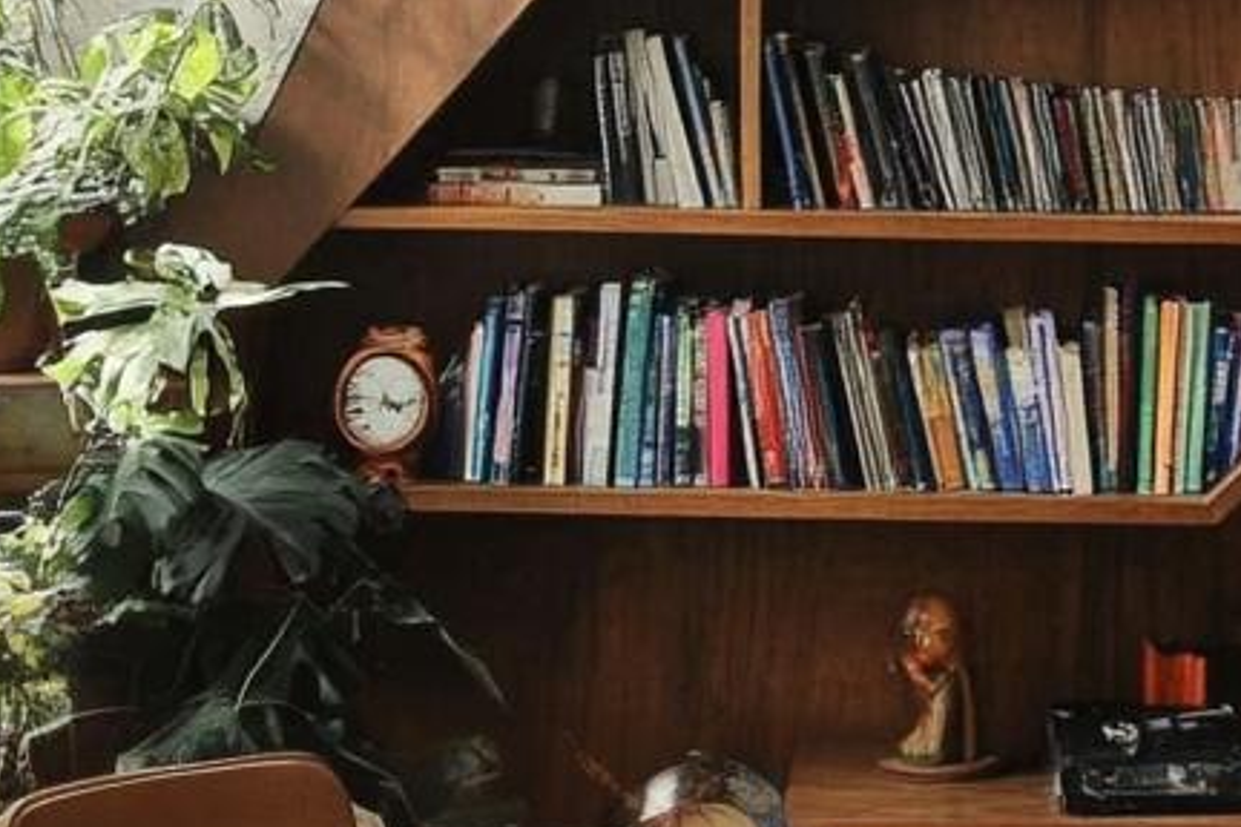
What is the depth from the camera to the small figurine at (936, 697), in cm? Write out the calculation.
Edge pixels: (936, 596), (936, 778)
Actual span across the view ~ 26.3 cm
Apparent span = 778 - 596 = 182 px
Focal length ~ 3100 px
Depth = focal length * actual span / apparent span = 3100 * 26.3 / 182 = 448.0 cm
